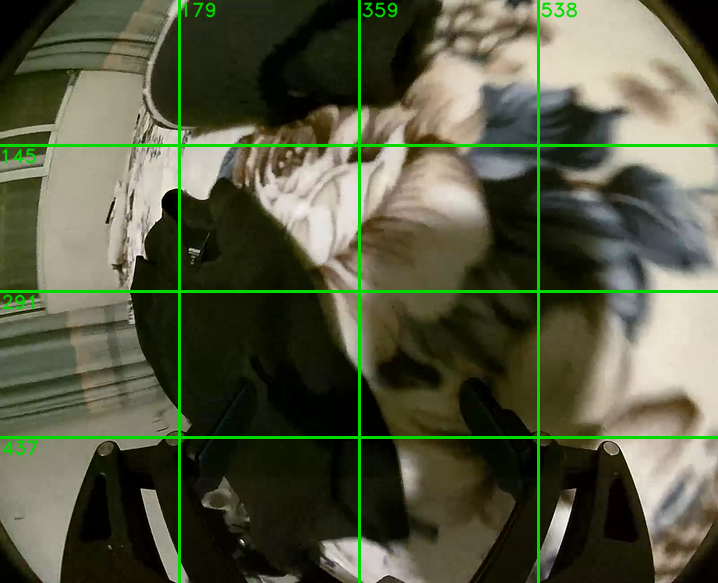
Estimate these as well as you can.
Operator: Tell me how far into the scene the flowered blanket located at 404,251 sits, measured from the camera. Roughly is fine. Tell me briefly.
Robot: About 11 centimeters from the camera.
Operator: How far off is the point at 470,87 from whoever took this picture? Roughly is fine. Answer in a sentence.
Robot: That's 8 centimeters.
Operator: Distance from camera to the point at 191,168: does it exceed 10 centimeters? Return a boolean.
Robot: true
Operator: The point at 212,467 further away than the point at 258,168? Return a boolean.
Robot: false
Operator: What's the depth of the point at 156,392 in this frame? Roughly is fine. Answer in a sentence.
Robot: It's roughly 152 centimeters from the lens.
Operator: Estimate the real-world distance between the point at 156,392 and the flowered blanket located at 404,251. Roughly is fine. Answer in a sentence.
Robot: They're about 212 centimeters apart.
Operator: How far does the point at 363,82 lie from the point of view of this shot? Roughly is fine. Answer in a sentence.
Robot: That's 10 centimeters.
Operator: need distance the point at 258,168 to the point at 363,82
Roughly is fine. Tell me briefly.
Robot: About 10 centimeters.
